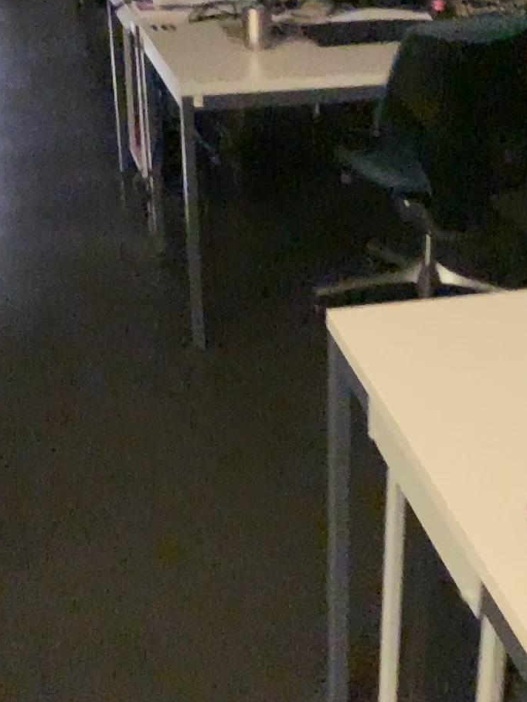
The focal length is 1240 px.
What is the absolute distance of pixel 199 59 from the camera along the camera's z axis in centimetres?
339

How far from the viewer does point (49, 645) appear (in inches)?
89.1

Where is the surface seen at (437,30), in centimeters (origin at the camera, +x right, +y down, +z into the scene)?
(45, -82, 317)

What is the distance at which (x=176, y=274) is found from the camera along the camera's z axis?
3824 millimetres

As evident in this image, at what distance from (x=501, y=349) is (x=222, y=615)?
36.9 inches

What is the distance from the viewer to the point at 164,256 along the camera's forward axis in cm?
396

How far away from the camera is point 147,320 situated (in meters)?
3.59

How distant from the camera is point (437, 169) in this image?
126 inches

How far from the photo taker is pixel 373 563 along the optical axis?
2.49m

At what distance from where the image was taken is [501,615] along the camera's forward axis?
1163 millimetres

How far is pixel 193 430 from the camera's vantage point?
2991 millimetres

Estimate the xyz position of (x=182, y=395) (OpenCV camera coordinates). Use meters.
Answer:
(-0.20, 0.11, 3.15)

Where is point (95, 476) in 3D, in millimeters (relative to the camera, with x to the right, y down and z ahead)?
(-374, 281, 2807)
